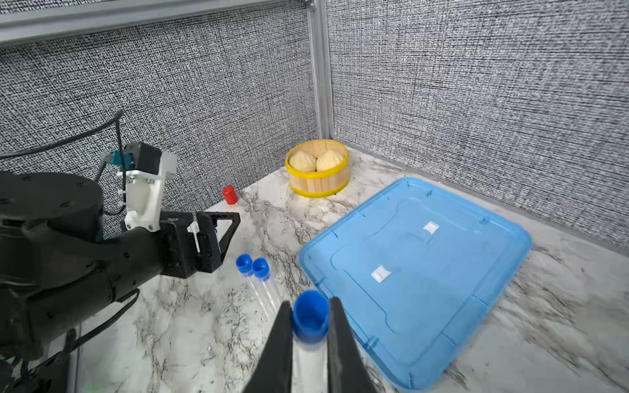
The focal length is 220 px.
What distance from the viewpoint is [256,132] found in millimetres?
652

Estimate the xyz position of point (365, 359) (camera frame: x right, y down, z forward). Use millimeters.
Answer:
(76, 204, 279)

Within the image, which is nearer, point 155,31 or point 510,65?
point 510,65

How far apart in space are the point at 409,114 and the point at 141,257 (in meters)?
0.595

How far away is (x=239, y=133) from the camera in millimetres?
622

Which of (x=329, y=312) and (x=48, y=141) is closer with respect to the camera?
(x=329, y=312)

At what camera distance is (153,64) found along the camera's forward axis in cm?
45.3

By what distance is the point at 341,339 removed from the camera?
0.071 meters

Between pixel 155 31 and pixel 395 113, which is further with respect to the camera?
pixel 395 113

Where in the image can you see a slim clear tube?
(310,321)

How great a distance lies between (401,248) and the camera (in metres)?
0.387

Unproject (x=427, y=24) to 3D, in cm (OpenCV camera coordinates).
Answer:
(24.7, -31.0, 44.3)

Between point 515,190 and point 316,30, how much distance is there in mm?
606

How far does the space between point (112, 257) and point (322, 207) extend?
1.216 feet

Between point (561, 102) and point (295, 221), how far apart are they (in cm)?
49.2

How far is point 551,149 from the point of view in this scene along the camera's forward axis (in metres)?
0.382

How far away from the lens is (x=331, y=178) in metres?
0.508

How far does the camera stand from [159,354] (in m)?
0.320
